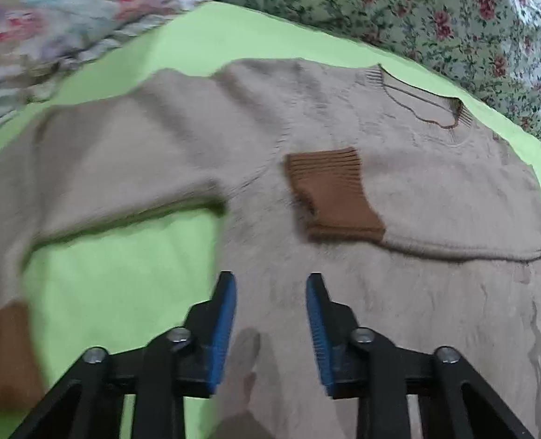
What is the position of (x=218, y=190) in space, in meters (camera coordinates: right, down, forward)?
(-0.035, -0.019, 0.190)

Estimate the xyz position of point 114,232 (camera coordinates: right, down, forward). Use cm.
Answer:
(-10.5, 1.0, 17.5)

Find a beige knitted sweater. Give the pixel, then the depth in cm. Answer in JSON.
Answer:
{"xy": [439, 192], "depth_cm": 26.2}

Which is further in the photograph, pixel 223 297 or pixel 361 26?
pixel 361 26

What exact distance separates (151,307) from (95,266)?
47mm

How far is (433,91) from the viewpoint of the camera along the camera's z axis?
36.7 cm

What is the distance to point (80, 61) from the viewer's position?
23.9 centimetres

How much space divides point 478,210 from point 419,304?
0.530ft

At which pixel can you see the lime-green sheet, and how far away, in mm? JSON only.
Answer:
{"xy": [126, 280], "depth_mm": 161}

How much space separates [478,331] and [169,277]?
0.25m

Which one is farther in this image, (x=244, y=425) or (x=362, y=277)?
(x=362, y=277)

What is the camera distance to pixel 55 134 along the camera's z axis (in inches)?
7.60

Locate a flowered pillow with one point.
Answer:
(24, 14)

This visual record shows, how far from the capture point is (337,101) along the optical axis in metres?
0.28

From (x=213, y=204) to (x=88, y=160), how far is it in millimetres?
108

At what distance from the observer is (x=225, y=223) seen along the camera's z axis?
0.18 meters

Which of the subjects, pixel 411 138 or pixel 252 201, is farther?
pixel 411 138

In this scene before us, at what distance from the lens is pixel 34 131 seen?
16.6 cm

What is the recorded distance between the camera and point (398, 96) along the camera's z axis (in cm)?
32.2

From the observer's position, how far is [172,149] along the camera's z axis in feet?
0.69
